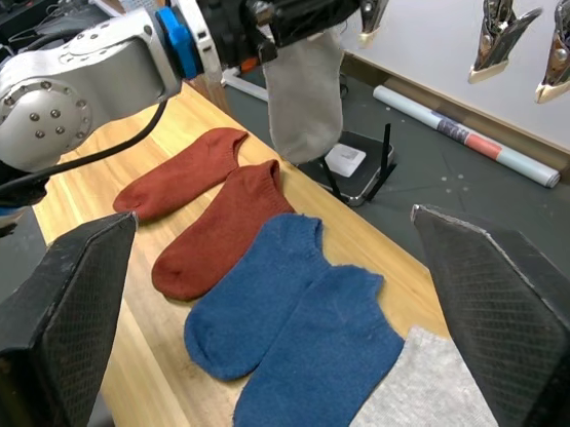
1. What's the actual width across the blue sock at 237,319 in m?
0.071 metres
2. Please tell me how long the blue sock at 237,319 is. [m]
0.171 metres
3. What distance separates the light grey sock at 301,77 from the blue sock at 237,319 in m?
0.224 metres
